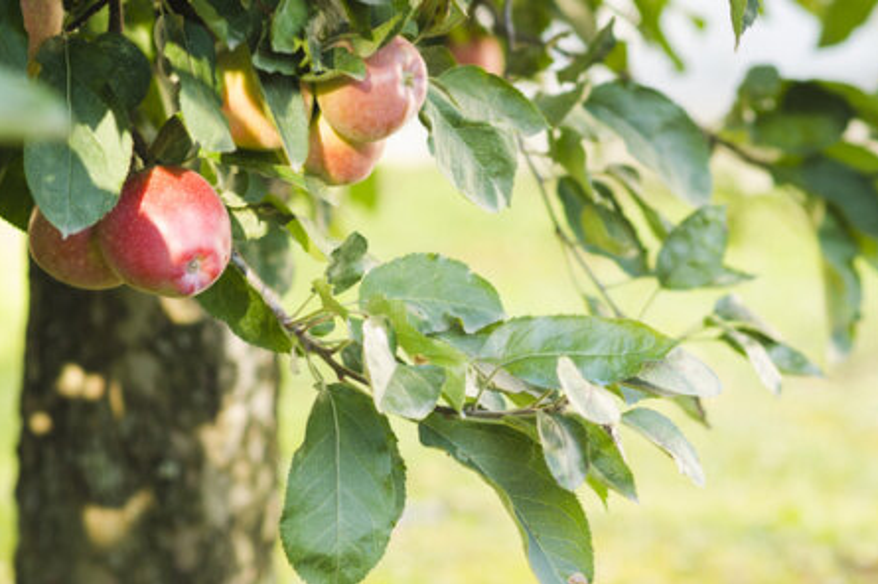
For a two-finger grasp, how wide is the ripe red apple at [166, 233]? about 66 millimetres
